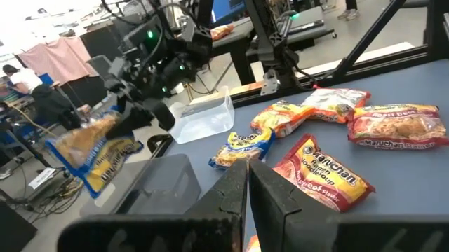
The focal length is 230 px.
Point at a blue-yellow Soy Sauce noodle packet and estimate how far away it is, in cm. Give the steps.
Location: (248, 147)
Edges: (216, 153), (273, 138)
Size in pixels = sqrt((273 - 216)^2 + (153 - 138)^2) = 59 px
True size ≈ 12.5 cm
Depth = focal length * true size / size in pixels = 230 * 12.5 / 59 = 48.7 cm
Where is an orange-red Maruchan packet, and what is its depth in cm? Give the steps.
Location: (309, 168)
Edges: (290, 150), (354, 204)
Size in pixels = sqrt((354 - 290)^2 + (204 - 150)^2) = 84 px
True size ≈ 12.4 cm
Depth = focal length * true size / size in pixels = 230 * 12.4 / 84 = 34.0 cm
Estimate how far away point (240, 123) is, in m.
0.64
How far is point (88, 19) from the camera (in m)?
4.71
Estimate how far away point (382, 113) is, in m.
0.39
